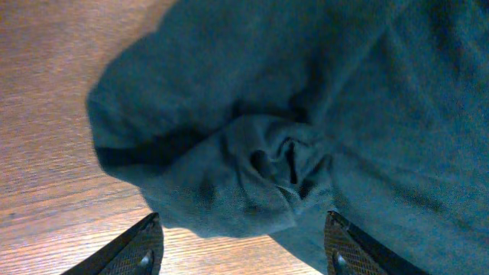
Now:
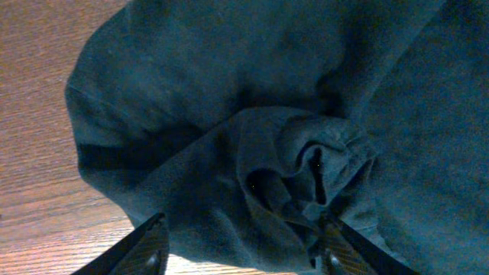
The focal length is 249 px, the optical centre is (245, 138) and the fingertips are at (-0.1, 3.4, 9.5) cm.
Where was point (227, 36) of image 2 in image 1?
[223, 64]
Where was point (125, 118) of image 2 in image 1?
[138, 126]
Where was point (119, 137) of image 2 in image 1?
[132, 140]
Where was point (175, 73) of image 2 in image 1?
[182, 91]
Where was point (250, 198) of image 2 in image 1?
[250, 172]
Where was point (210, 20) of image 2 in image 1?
[210, 51]
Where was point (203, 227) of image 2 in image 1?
[211, 206]
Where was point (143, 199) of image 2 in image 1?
[163, 187]
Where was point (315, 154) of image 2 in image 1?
[290, 147]
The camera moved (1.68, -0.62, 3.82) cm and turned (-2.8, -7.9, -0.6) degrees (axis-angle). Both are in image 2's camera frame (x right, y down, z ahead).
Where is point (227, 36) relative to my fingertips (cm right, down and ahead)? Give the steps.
Match in image 1: (223, 64)
Lens distortion: small
With the camera's turn undone = (223, 64) rotated by (2.8, 7.9, 0.6) degrees = (258, 51)
Parallax in x = 258 - 227 = 31 px
Pixels from centre = 258 - 245 = 13 px
Depth = (focal length * move right - pixels from centre * move ahead) / parallax = (249 * 1.68 - 13 * 3.82) / 31 = (418.32 - 49.66) / 31 = 368.66 / 31 = 11.9 cm
Right of the camera = (x - centre x) * depth / focal length = (227 - 245) * 11.9 / 249 = -0.9 cm
Down from the camera = (y - centre y) * depth / focal length = (36 - 138) * 11.9 / 249 = -4.9 cm
Offset = (right, down, depth) - fingertips = (-0.9, -4.9, 11.9) - (-0.1, 3.4, 9.5) = (-0.8, -8.3, 2.4) cm
Would the fingertips close on that exact spot? no
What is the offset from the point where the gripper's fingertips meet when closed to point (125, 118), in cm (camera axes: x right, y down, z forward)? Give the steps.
Match in image 1: (138, 126)
Lens distortion: small
With the camera's turn undone = (138, 126) rotated by (2.8, 7.9, 0.6) degrees = (177, 114)
Parallax in x = 177 - 125 = 52 px
Pixels from centre = 177 - 245 = -68 px
Depth = (focal length * move right - pixels from centre * move ahead) / parallax = (249 * 1.68 - (-68) * 3.82) / 52 = (418.32 - (-259.76)) / 52 = 678.08 / 52 = 13.0 cm
Right of the camera = (x - centre x) * depth / focal length = (125 - 245) * 13.0 / 249 = -6.3 cm
Down from the camera = (y - centre y) * depth / focal length = (118 - 138) * 13.0 / 249 = -1.0 cm
Offset = (right, down, depth) - fingertips = (-6.3, -1.0, 13.0) - (-0.1, 3.4, 9.5) = (-6.2, -4.4, 3.5) cm
Would the fingertips close on that exact spot? no
